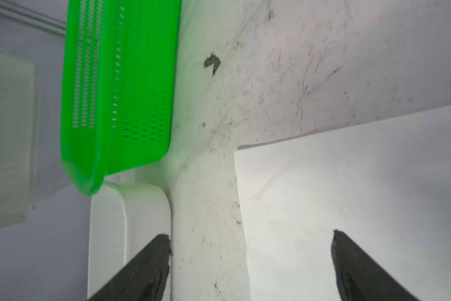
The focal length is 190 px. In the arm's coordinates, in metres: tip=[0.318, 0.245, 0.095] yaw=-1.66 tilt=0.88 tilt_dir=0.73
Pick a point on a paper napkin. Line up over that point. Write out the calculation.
Paper napkin: pixel (391, 204)
Spot straight below the gripper: (309, 207)
Gap right in the image ≈ 0.053 m
Gap up in the image ≈ 0.011 m
Image right, in the arm's axes = (cos(yaw), sin(yaw)) = (cos(-1.66), sin(-1.66)) = (-0.089, -0.996)
Image up, in the arm's axes = (-sin(yaw), cos(yaw)) = (0.996, -0.089)
Move = gap right × image right + gap up × image up = 0.053 × (-0.089, -0.996) + 0.011 × (0.996, -0.089) = (0.006, -0.054) m
Goal = tip + move = (0.318, 0.245) + (0.006, -0.054) = (0.324, 0.191) m
Length of the move = √(0.006² + (-0.054)²) = 0.054 m
Lined up before the move (within 0.02 m)? 0.054 ≥ 0.02, so no
